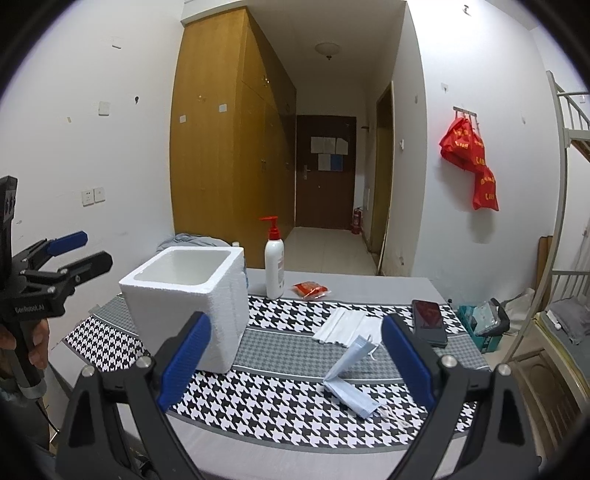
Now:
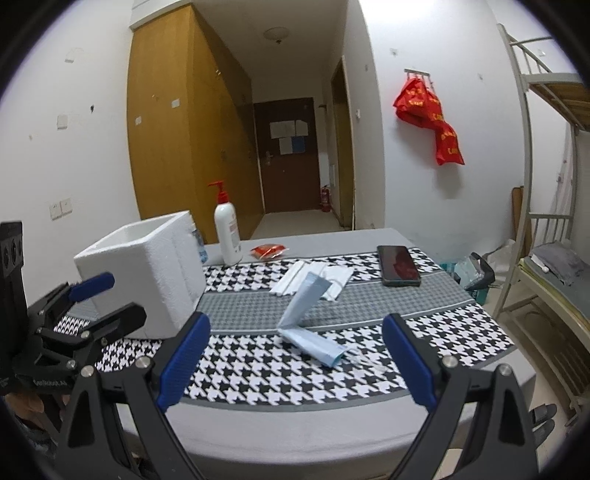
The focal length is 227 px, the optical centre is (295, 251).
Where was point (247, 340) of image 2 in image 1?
[291, 385]
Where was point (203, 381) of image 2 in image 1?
[250, 419]
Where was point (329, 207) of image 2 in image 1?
[359, 229]
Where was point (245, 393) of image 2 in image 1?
[290, 434]
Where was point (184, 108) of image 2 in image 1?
[231, 114]
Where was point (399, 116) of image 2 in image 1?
[444, 156]
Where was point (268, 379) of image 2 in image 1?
[310, 423]
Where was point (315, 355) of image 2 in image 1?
[352, 408]
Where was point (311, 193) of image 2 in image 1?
[343, 213]
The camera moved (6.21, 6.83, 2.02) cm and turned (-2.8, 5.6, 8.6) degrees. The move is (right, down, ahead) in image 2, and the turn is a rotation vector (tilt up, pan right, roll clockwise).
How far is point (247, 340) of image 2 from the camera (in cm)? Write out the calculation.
In image 1: (291, 385)
Lens distortion: too large to triangulate
Estimated depth ≈ 29.8 cm
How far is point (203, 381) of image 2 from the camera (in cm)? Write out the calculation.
In image 1: (250, 419)
Lens distortion: too large to triangulate
Estimated depth ≈ 22.9 cm
